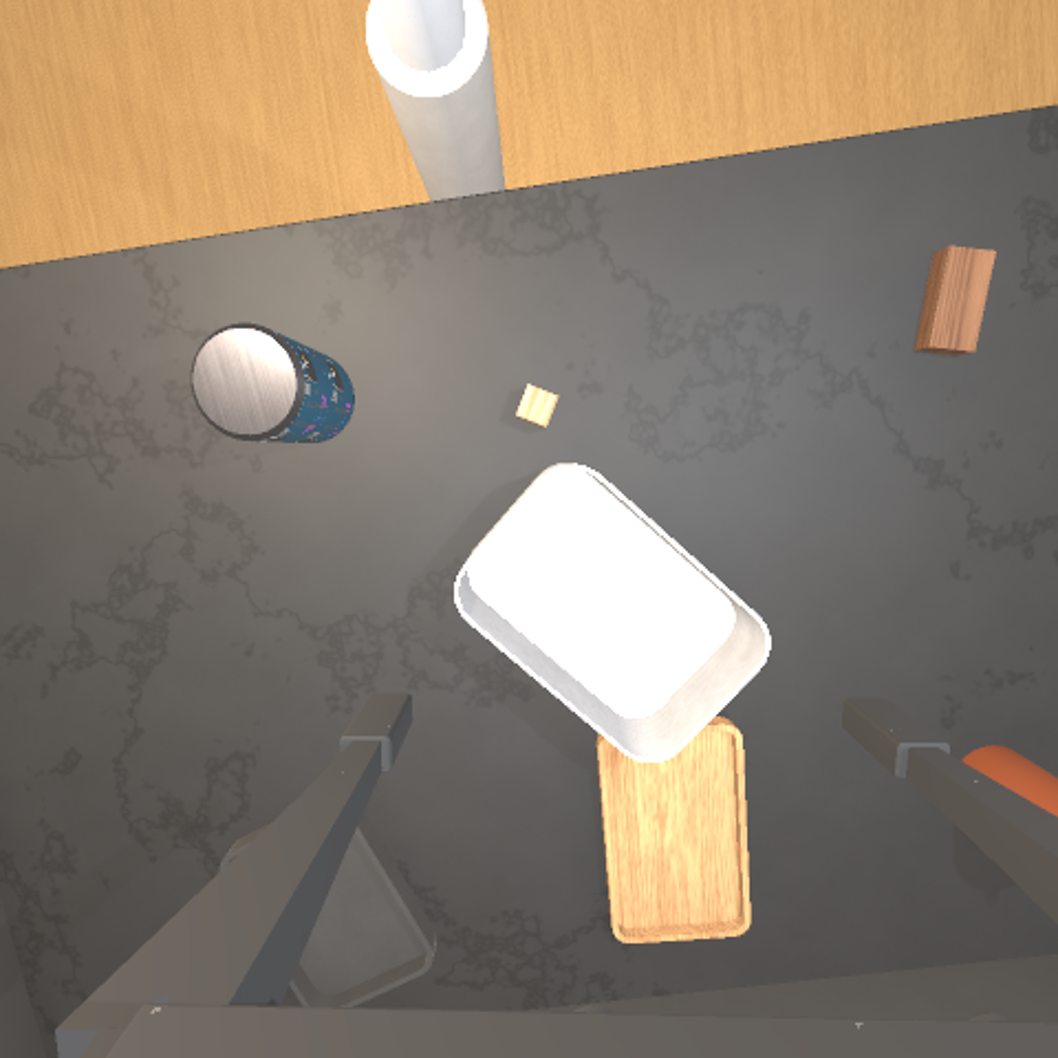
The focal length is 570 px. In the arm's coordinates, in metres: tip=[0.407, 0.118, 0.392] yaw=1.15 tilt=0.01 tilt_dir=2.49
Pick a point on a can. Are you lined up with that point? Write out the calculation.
Can: at (270, 386)
Spot straight below the gripper: (560, 526)
Offset right in the picture ≈ -0.190 m
Offset up in the picture ≈ 0.103 m
Picture right, in the arm's axes = (cos(yaw), sin(yaw)) = (cos(1.15), sin(1.15)) = (0.408, 0.913)
Picture up, in the arm's axes = (-sin(yaw), cos(yaw)) = (-0.913, 0.408)
Move = offset right × picture right + offset up × picture up = -0.190 × (0.408, 0.913) + 0.103 × (-0.913, 0.408) = (-0.172, -0.131) m
New position = tip + move = (0.407, 0.118) + (-0.172, -0.131) = (0.235, -0.013) m
Length of the move = √((-0.172)² + (-0.131)²) = 0.216 m
Lined up (within 0.02 m)? 0.216 ≥ 0.02, so no
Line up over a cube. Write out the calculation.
Cube: at (536, 406)
Spot straight below the gripper: (560, 526)
Offset right in the picture ≈ -0.020 m
Offset up in the picture ≈ 0.097 m
Picture right, in the arm's axes = (cos(yaw), sin(yaw)) = (cos(1.15), sin(1.15)) = (0.408, 0.913)
Picture up, in the arm's axes = (-sin(yaw), cos(yaw)) = (-0.913, 0.408)
Move = offset right × picture right + offset up × picture up = -0.020 × (0.408, 0.913) + 0.097 × (-0.913, 0.408) = (-0.097, 0.021) m
New position = tip + move = (0.407, 0.118) + (-0.097, 0.021) = (0.310, 0.139) m
Length of the move = √((-0.097)² + 0.021²) = 0.099 m
Lined up before the move (within 0.02 m)? 0.099 ≥ 0.02, so no
